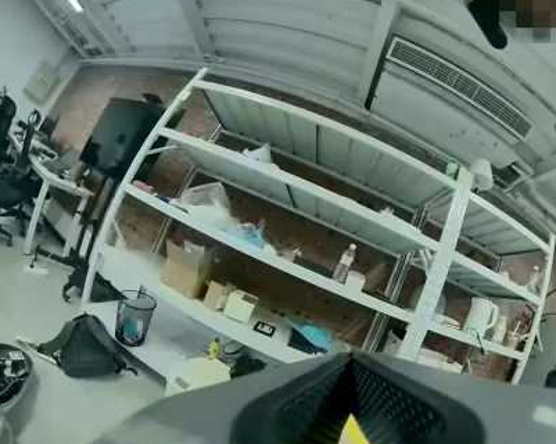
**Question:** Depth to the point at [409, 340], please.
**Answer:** Roughly 31.6 inches.

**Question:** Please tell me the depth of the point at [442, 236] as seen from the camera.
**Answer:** 35.0 inches.

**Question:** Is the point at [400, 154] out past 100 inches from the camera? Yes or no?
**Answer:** No.

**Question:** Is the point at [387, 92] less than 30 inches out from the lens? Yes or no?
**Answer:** No.

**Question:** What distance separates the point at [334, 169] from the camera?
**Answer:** Close to 64.6 inches.

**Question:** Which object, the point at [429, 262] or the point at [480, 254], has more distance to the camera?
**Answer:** The point at [480, 254] is further away.

